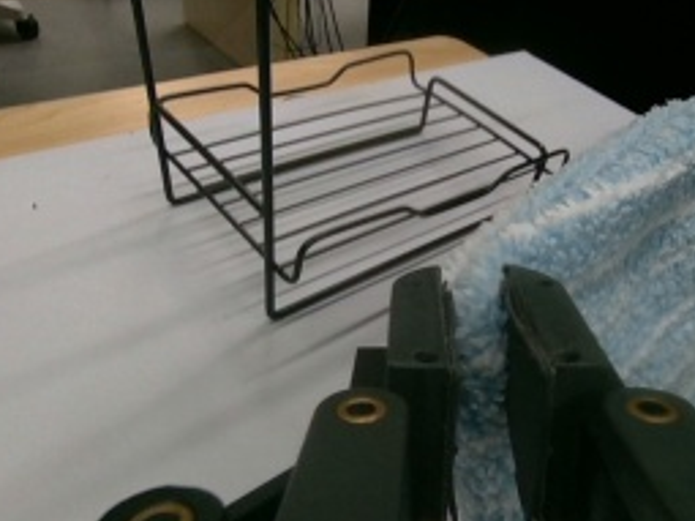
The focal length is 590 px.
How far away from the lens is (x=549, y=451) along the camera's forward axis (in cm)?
7.1

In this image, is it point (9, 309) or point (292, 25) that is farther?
point (292, 25)

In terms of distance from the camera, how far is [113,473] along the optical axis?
228 mm

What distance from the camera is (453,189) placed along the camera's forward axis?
1.303 feet

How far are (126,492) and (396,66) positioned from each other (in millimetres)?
457

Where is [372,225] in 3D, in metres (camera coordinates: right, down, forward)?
(0.016, -0.021, 0.360)

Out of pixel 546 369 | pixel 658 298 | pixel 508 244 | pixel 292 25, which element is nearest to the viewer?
pixel 546 369

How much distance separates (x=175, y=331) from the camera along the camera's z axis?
11.13 inches

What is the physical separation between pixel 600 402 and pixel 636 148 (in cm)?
8.9

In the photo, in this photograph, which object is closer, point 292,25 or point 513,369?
point 513,369

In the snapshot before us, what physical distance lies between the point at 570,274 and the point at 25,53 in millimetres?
1982

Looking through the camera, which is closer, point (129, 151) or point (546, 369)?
point (546, 369)

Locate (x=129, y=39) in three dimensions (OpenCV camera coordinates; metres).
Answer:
(-0.658, -0.675, 1.917)

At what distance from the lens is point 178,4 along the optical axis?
85.29 inches

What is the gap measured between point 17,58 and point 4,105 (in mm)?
250

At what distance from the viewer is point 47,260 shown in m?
0.31

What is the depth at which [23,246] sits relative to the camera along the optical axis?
0.32 m

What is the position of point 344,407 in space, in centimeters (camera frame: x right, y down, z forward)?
(0.0, 1.7, 7.0)

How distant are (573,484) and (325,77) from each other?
506 millimetres

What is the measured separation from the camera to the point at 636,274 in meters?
0.13

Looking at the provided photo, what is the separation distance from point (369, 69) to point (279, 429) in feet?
1.31

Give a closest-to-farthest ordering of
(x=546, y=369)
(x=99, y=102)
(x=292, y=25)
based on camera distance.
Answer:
1. (x=546, y=369)
2. (x=99, y=102)
3. (x=292, y=25)

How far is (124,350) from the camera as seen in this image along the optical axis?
27.1 centimetres
